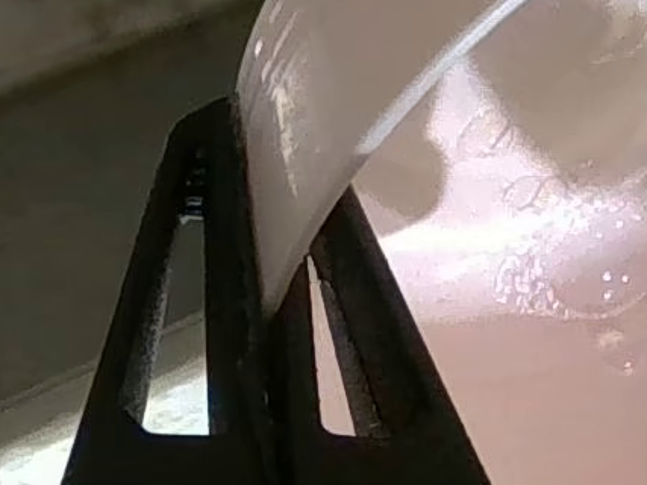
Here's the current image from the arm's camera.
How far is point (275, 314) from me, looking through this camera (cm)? The depth is 9.6 cm.
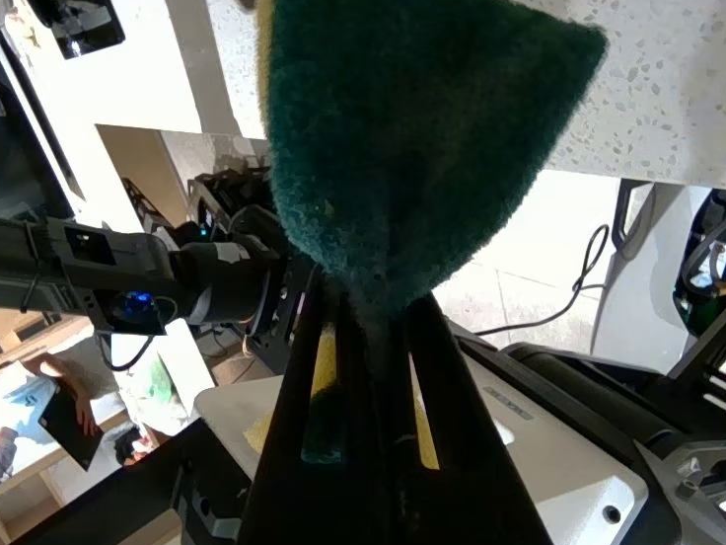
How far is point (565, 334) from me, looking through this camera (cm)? The depth is 129.2 cm.
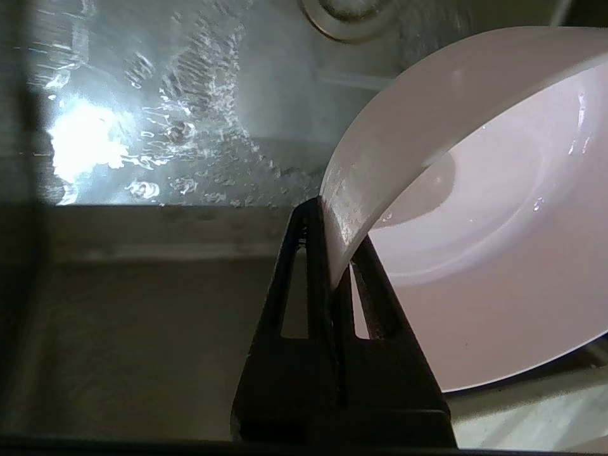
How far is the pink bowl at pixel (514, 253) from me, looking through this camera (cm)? The depth is 17.0 cm.
